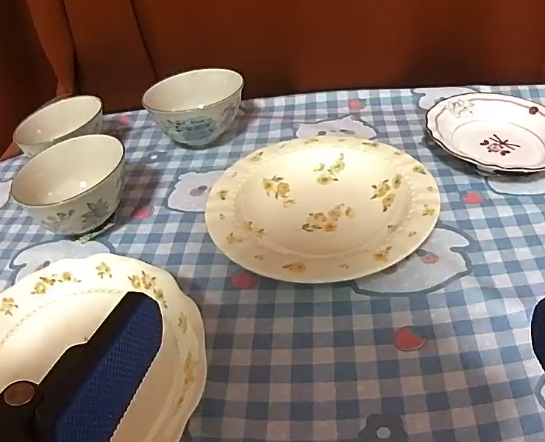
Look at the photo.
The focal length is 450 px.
[request] How far back from the lens is pixel column 84, row 113? A rough figure will do.
[reply] 55 centimetres
[request] Is pixel column 342, row 42 or pixel column 28, row 87 the nearer one?
[reply] Pixel column 342, row 42
[request] Guess how far pixel column 273, row 48 is from the lens. A rough figure will do.
[reply] 58 centimetres
[request] hey which is further back, pixel column 143, row 410 or pixel column 148, row 149
[reply] Pixel column 148, row 149
[request] Now find how far pixel column 84, row 113 is from pixel column 273, row 48. A rough figure will do.
[reply] 27 centimetres
